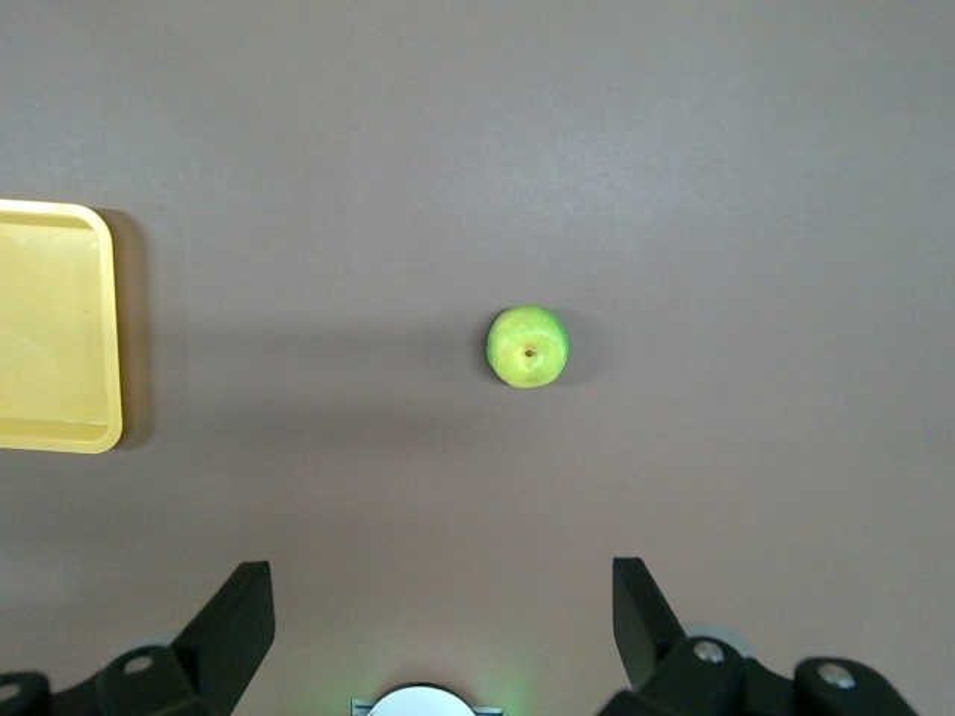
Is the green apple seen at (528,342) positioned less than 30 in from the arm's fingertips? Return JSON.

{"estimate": true}

